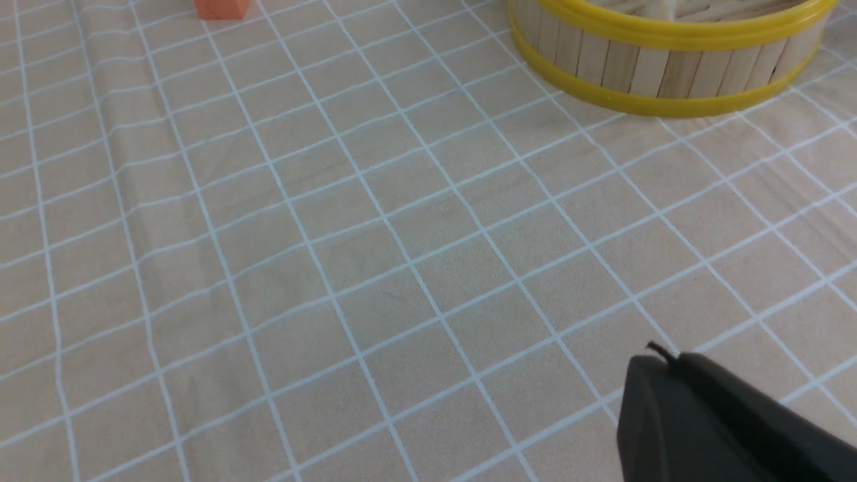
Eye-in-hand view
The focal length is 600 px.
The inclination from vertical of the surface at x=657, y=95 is 3°.
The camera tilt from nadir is 36°.
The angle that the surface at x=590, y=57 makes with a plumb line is 2°.
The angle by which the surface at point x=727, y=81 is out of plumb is 3°.
